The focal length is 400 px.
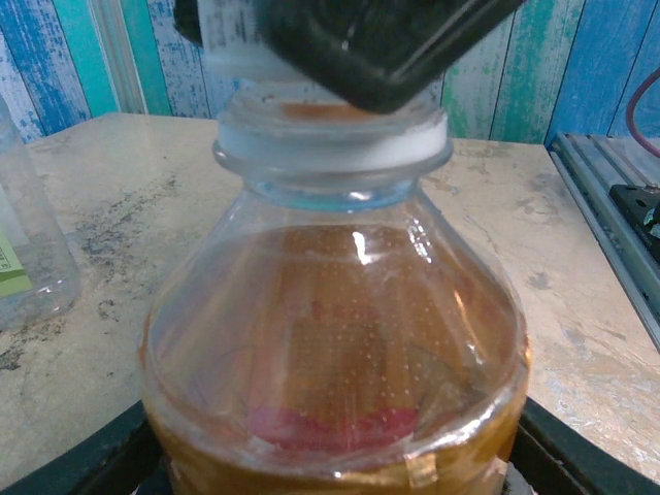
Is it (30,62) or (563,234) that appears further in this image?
(30,62)

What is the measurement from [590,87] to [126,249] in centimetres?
62.3

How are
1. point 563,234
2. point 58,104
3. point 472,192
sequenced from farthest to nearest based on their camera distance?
point 58,104, point 472,192, point 563,234

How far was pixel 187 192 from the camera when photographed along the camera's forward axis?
43.0cm

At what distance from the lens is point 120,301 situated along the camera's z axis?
0.921 feet

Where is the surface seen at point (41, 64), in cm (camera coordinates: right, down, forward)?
(-42.7, -27.0, 58.6)

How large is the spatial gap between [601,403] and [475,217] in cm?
20.4

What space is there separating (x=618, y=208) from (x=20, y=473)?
0.503 metres

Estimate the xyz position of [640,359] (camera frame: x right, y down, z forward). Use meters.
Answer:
(0.184, 0.066, 0.237)

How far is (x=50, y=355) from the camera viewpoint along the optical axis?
0.240 metres

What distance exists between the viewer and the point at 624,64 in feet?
1.757

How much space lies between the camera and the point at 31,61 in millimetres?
572

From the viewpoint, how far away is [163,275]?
1.004ft

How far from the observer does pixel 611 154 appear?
1.736ft

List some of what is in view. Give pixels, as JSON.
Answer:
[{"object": "amber bottle", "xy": [334, 361]}]

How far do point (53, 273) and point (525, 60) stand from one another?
2.006 feet

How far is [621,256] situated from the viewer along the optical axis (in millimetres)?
342

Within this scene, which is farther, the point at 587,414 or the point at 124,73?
the point at 124,73
